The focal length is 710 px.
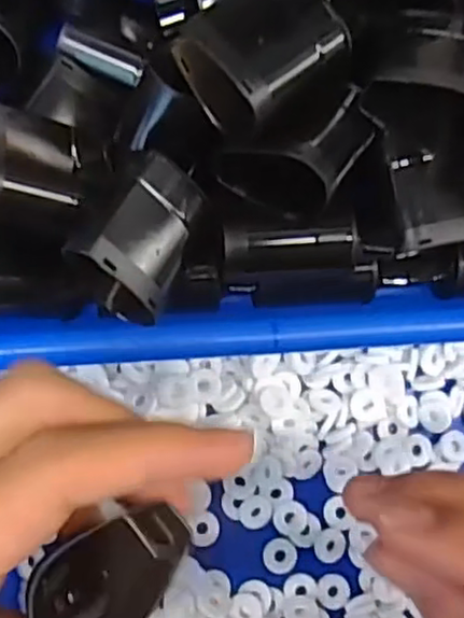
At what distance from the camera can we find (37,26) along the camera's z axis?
23.9 cm

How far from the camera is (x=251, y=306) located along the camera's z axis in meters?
0.259

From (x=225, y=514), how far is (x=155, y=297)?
0.365 ft

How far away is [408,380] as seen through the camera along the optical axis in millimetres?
297

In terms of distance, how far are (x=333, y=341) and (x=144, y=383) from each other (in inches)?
2.94

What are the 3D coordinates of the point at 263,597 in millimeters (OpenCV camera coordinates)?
(12, 114, 278)

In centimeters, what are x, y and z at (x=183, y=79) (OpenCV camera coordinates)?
(-1.5, -6.9, 21.5)

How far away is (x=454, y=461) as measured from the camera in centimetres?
29.9

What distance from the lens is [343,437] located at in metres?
0.287

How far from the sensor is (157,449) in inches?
5.87

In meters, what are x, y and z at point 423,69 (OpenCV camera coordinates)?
(0.055, -0.070, 0.212)

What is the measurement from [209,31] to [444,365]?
171 mm

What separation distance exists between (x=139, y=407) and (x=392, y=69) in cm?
14.2

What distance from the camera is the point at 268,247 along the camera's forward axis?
222 millimetres

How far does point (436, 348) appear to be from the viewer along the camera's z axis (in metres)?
0.298

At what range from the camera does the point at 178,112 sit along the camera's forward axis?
0.220 m

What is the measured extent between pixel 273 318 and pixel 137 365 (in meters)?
0.054

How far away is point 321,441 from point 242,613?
7.3cm
